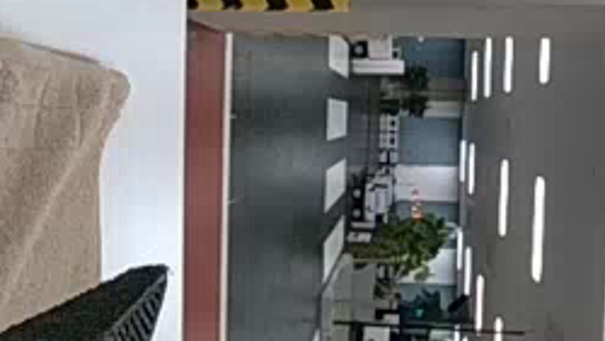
- Is the towel at 35,189 nearer to the point the photo was taken from than the point at 429,81?
= Yes
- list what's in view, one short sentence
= A beige cloth on a white surface, a black ridged gripper finger, a yellow and black striped strip, green plants and long ceiling lights.
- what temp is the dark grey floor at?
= Can't tell the floor's temperature from a photo.
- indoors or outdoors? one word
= Indoors
